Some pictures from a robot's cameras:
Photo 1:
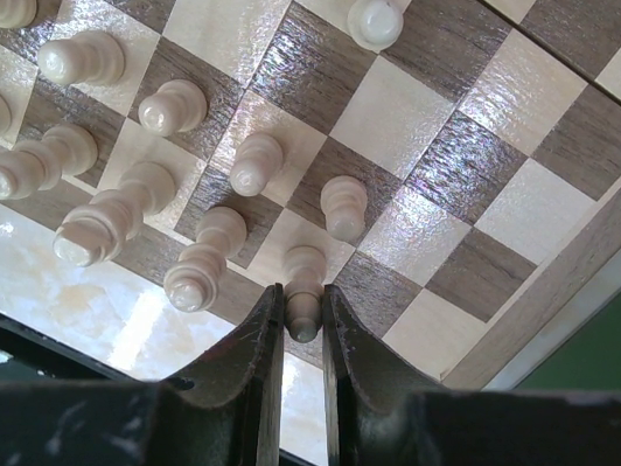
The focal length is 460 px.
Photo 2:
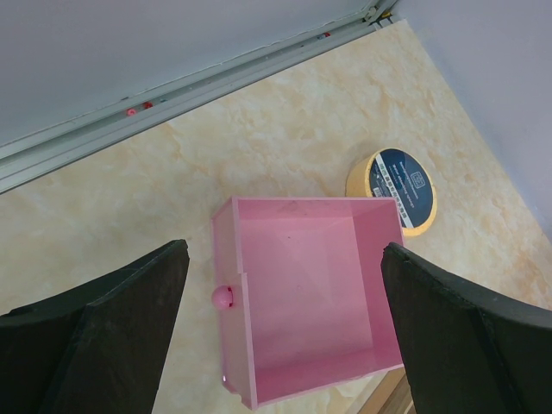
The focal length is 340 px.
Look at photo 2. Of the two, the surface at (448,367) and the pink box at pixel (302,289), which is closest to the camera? the surface at (448,367)
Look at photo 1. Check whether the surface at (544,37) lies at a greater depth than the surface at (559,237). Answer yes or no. no
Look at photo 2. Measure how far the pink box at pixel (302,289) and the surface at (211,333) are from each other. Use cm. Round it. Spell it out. ten centimetres
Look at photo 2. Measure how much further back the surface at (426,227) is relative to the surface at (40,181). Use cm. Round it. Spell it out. twelve centimetres
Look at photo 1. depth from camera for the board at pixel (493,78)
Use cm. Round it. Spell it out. fourteen centimetres
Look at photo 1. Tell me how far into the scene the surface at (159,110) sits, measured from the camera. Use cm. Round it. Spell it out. thirteen centimetres
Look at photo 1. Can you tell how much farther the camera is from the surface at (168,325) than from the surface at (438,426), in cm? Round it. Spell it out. eighteen centimetres
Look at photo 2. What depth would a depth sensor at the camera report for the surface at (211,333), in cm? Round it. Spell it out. twenty-nine centimetres
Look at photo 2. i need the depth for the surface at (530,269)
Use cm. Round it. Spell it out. fifty-one centimetres
